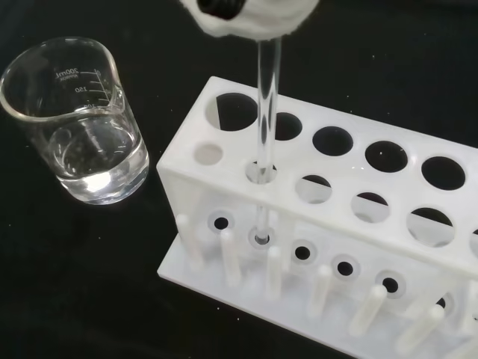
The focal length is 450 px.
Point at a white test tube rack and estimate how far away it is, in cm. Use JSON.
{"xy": [351, 224], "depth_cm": 21.5}
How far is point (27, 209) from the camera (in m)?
0.332
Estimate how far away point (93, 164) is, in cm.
29.3
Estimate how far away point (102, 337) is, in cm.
28.2
